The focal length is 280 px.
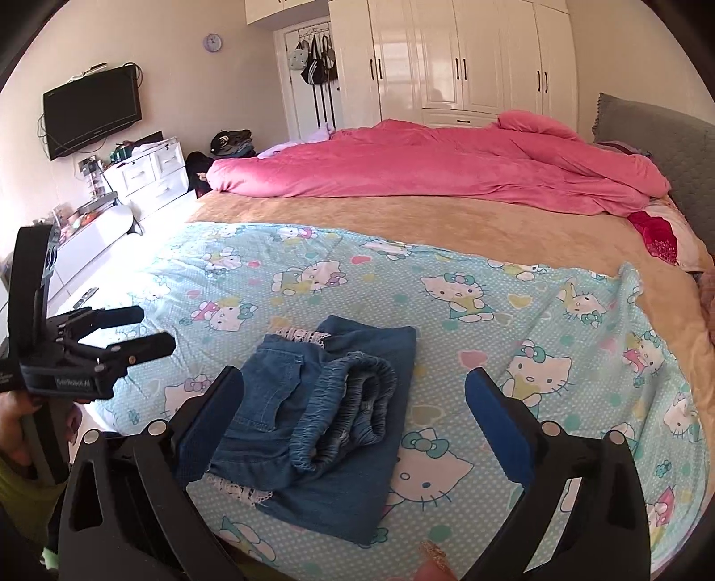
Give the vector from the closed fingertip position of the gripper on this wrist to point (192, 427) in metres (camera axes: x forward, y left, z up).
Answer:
(-0.064, 0.050, -0.004)

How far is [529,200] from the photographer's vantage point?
0.66 m

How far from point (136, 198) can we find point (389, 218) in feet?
5.18

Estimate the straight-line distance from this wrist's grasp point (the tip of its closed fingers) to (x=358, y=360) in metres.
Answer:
0.11

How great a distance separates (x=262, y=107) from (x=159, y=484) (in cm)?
345.1

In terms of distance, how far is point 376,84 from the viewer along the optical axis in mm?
2041

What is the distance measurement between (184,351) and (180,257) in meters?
0.35

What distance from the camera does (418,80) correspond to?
1.92 m

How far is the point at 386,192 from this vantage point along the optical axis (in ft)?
2.43

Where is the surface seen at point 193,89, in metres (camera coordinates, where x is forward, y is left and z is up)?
(1.575, 1.411, 1.793)

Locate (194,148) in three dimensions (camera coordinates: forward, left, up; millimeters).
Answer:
(1840, 1389, 1264)

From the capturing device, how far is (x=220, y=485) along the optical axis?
18.4 cm

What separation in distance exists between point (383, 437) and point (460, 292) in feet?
0.85

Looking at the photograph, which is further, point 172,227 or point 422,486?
point 172,227

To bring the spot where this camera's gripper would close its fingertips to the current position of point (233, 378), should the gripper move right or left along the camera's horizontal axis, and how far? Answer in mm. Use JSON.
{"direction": "left", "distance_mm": 47}

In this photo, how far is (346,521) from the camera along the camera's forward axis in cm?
15.6

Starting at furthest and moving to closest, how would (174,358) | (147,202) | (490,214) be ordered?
(147,202) > (490,214) > (174,358)

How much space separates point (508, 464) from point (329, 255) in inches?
18.42

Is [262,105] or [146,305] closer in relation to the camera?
[146,305]

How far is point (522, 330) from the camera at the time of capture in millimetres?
321

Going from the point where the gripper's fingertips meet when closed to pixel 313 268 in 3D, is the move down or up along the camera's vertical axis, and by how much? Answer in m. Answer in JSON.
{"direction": "up", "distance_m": 0.082}

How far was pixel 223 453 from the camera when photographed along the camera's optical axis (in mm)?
196

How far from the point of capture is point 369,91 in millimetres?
2115

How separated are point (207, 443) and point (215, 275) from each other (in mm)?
498

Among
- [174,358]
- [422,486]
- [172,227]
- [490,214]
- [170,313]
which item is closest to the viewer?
[422,486]

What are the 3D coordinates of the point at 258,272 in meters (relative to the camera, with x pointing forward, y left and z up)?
(0.494, 0.181, 0.041)

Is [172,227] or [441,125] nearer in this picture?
[172,227]
